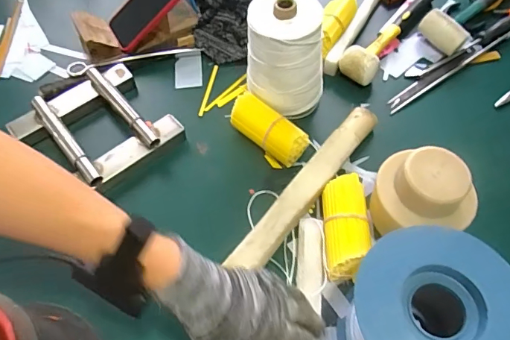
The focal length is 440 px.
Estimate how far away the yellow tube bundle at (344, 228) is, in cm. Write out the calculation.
Endpoints: (343, 174), (351, 279)
Real size ≈ 13.3 cm
Size in the image = √((351 − 343)² + (279 − 174)²) = 105 px
Distance from the camera = focal length × real size / size in the image = 440 × 13.3 / 105 = 55.7 cm
